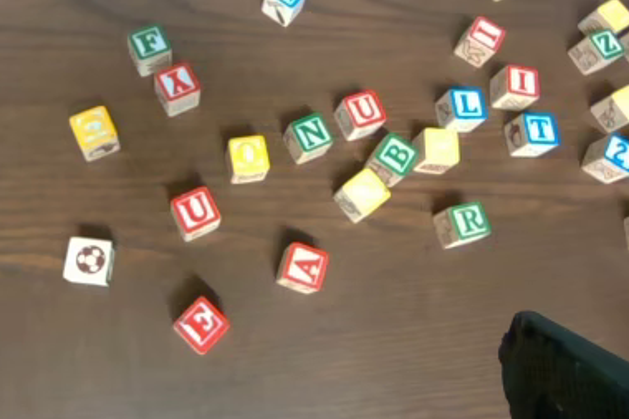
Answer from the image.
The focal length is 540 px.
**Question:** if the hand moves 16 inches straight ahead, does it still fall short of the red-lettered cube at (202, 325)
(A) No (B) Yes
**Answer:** (A) No

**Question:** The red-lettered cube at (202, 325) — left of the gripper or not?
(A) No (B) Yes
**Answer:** (B) Yes

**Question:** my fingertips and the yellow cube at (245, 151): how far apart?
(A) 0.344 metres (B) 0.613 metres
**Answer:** (A) 0.344 metres

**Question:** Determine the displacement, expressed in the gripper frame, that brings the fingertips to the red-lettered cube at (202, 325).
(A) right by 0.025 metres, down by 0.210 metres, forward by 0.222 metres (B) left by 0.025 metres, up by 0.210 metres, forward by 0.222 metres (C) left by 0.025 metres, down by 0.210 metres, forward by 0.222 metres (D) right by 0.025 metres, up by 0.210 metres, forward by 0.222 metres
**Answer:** (C) left by 0.025 metres, down by 0.210 metres, forward by 0.222 metres

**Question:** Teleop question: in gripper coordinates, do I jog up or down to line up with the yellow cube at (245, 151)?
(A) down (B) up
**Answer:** (A) down

